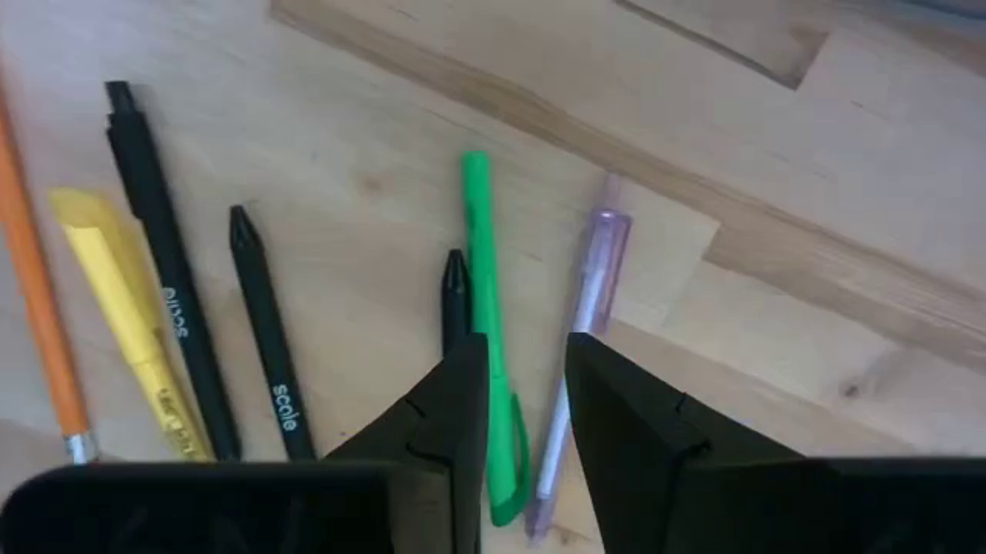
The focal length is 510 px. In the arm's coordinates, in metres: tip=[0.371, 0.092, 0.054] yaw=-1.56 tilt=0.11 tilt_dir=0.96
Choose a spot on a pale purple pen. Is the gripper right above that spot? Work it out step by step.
Pale purple pen: pixel (593, 300)
Spot straight below the gripper: (535, 276)
Offset right in the image ~ 0.020 m
Offset up in the image ~ -0.008 m
Image right, in the arm's axes = (cos(yaw), sin(yaw)) = (cos(-1.56), sin(-1.56)) = (0.011, -1.000)
Image up, in the arm's axes = (-sin(yaw), cos(yaw)) = (1.000, 0.011)
Move = offset right * image right + offset up * image up = 0.020 * (0.011, -1.000) + (-0.008) * (1.000, 0.011) = (-0.008, -0.020) m
Goal = tip + move = (0.371, 0.092) + (-0.008, -0.020) = (0.363, 0.072) m
Distance to move = sqrt((-0.008)**2 + (-0.020)**2) = 0.022 m
Lined up (within 0.02 m)? 0.022 >= 0.02, so no
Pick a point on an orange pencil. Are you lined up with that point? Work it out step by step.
Orange pencil: pixel (34, 293)
Spot straight below the gripper: (535, 276)
Offset right in the image ~ -0.175 m
Offset up in the image ~ -0.007 m
Image right, in the arm's axes = (cos(yaw), sin(yaw)) = (cos(-1.56), sin(-1.56)) = (0.011, -1.000)
Image up, in the arm's axes = (-sin(yaw), cos(yaw)) = (1.000, 0.011)
Move = offset right * image right + offset up * image up = -0.175 * (0.011, -1.000) + (-0.007) * (1.000, 0.011) = (-0.009, 0.175) m
Goal = tip + move = (0.371, 0.092) + (-0.009, 0.175) = (0.362, 0.267) m
Distance to move = sqrt((-0.009)**2 + 0.175**2) = 0.175 m
Lined up (within 0.02 m)? 0.175 >= 0.02, so no
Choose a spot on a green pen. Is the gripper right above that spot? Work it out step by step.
Green pen: pixel (486, 293)
Spot straight below the gripper: (535, 276)
Offset right in the image ~ -0.016 m
Offset up in the image ~ -0.004 m
Image right, in the arm's axes = (cos(yaw), sin(yaw)) = (cos(-1.56), sin(-1.56)) = (0.011, -1.000)
Image up, in the arm's axes = (-sin(yaw), cos(yaw)) = (1.000, 0.011)
Move = offset right * image right + offset up * image up = -0.016 * (0.011, -1.000) + (-0.004) * (1.000, 0.011) = (-0.004, 0.016) m
Goal = tip + move = (0.371, 0.092) + (-0.004, 0.016) = (0.367, 0.108) m
Distance to move = sqrt((-0.004)**2 + 0.016**2) = 0.016 m
Lined up (within 0.02 m)? 0.016 < 0.02, so yes
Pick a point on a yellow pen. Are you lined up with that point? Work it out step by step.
Yellow pen: pixel (131, 330)
Spot straight below the gripper: (535, 276)
Offset right in the image ~ -0.138 m
Offset up in the image ~ -0.019 m
Image right, in the arm's axes = (cos(yaw), sin(yaw)) = (cos(-1.56), sin(-1.56)) = (0.011, -1.000)
Image up, in the arm's axes = (-sin(yaw), cos(yaw)) = (1.000, 0.011)
Move = offset right * image right + offset up * image up = -0.138 * (0.011, -1.000) + (-0.019) * (1.000, 0.011) = (-0.021, 0.138) m
Goal = tip + move = (0.371, 0.092) + (-0.021, 0.138) = (0.350, 0.230) m
Distance to move = sqrt((-0.021)**2 + 0.138**2) = 0.140 m
Lined up (within 0.02 m)? 0.140 >= 0.02, so no
